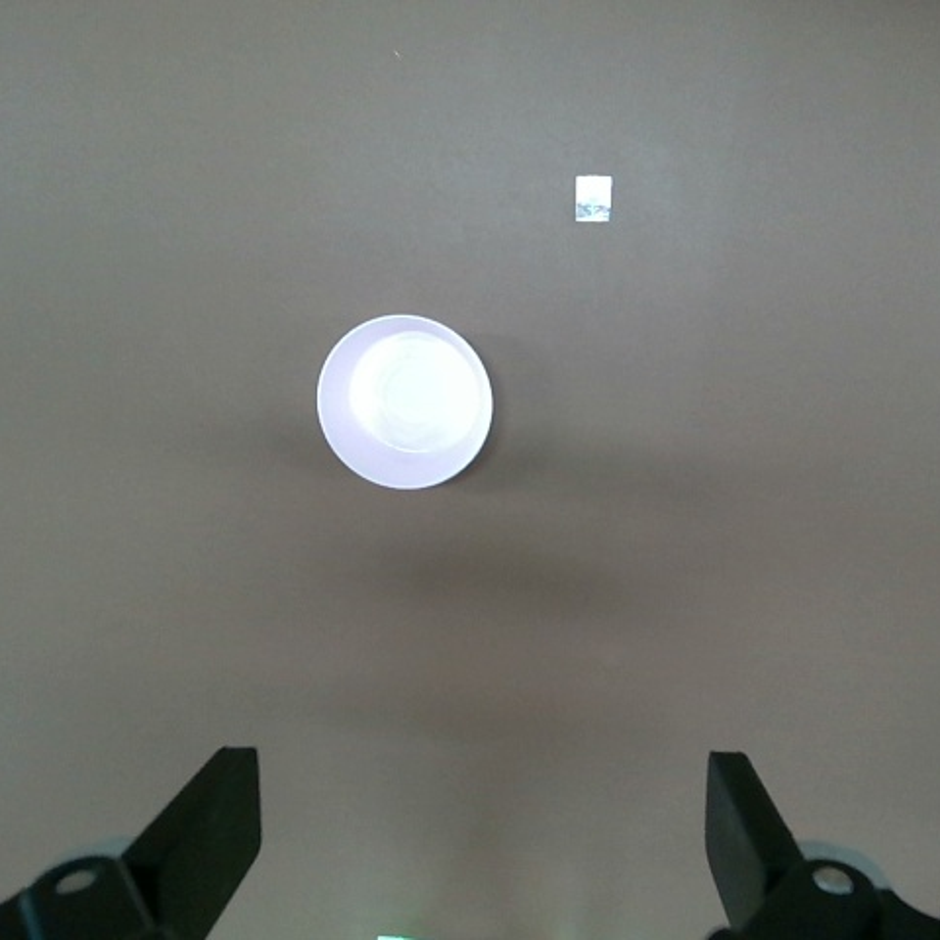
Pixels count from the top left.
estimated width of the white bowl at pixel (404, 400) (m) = 0.124
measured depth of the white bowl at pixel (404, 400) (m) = 0.556
